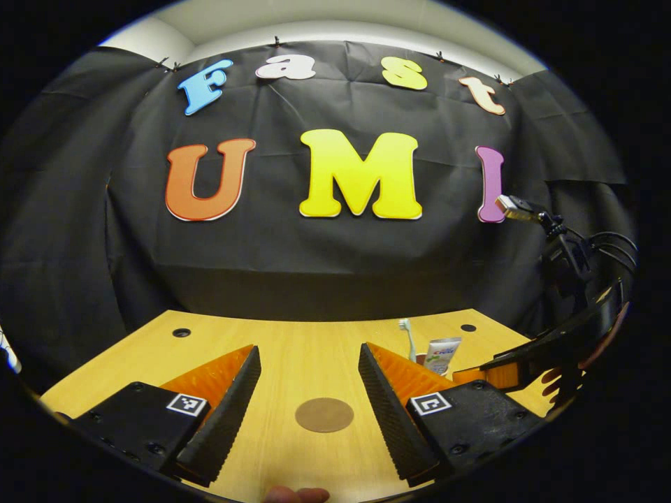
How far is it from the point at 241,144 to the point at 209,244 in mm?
359

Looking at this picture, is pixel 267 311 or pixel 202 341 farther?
pixel 267 311

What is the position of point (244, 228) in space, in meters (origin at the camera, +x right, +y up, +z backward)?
(-0.248, 0.074, -0.571)

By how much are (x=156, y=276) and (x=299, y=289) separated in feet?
1.534

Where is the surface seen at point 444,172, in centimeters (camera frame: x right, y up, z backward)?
(35.5, 28.5, -61.1)

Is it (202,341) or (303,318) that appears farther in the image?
(303,318)

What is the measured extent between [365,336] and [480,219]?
569 millimetres

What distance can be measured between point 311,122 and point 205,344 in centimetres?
75.9

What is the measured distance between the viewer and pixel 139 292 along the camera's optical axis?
508 mm

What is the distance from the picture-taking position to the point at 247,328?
20.98 inches

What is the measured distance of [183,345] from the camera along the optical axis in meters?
0.385

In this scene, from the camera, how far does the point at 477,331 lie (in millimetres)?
548

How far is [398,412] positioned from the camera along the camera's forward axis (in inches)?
2.54

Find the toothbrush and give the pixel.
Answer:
(407, 334)

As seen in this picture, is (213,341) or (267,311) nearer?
(213,341)

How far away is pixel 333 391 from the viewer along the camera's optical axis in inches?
12.97

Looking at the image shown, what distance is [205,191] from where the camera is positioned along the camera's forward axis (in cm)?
54.6

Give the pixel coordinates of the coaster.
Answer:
(324, 415)

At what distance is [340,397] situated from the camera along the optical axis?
312mm
